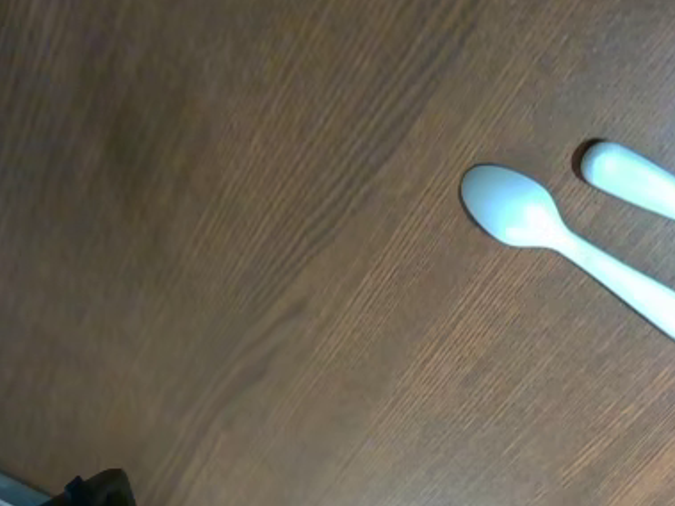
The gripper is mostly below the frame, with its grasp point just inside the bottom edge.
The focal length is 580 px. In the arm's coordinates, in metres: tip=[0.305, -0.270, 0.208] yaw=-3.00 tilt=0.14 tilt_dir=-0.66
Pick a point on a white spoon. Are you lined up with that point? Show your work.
White spoon: at (510, 202)
Going straight down, the gripper lands at: (458, 223)
Gap right in the image ≈ 0.025 m
Gap up in the image ≈ 0.014 m
Image right, in the arm's axes = (cos(yaw), sin(yaw)) = (cos(-3.00), sin(-3.00)) = (-0.990, -0.141)
Image up, in the arm's axes = (-sin(yaw), cos(yaw)) = (0.141, -0.990)
Move = gap right × image right + gap up × image up = 0.025 × (-0.990, -0.141) + 0.014 × (0.141, -0.990) = (-0.023, -0.017) m
Goal = tip + move = (0.305, -0.270) + (-0.023, -0.017) = (0.282, -0.287) m
Length of the move = √((-0.023)² + (-0.017)²) = 0.029 m
Lined up (within 0.02 m)? 0.029 ≥ 0.02, so no
